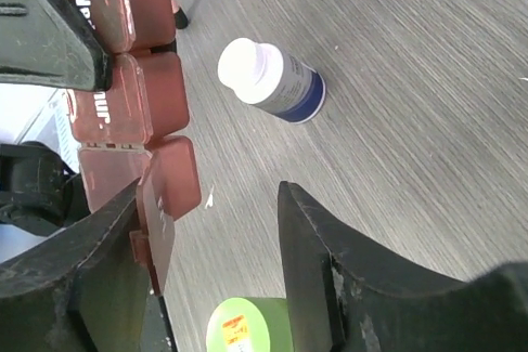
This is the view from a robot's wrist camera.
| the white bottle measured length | 9cm |
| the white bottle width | 5cm |
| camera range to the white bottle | 36cm |
